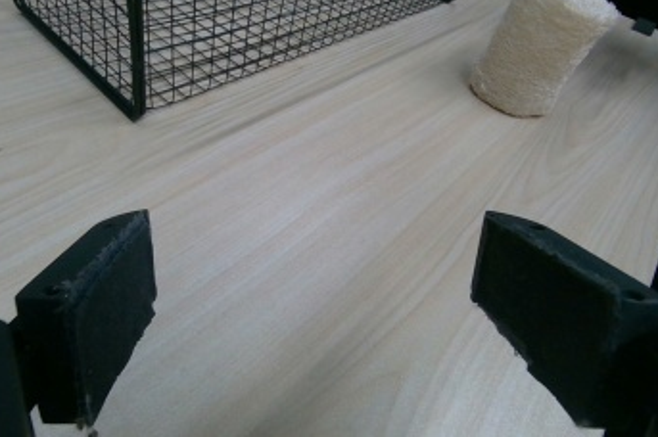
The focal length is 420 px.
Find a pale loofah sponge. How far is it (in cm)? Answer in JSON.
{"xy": [559, 18], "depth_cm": 25.4}
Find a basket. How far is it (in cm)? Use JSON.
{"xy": [277, 20], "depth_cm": 33.3}
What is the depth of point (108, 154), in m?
0.212
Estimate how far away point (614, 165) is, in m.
0.280
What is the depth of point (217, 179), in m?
0.213
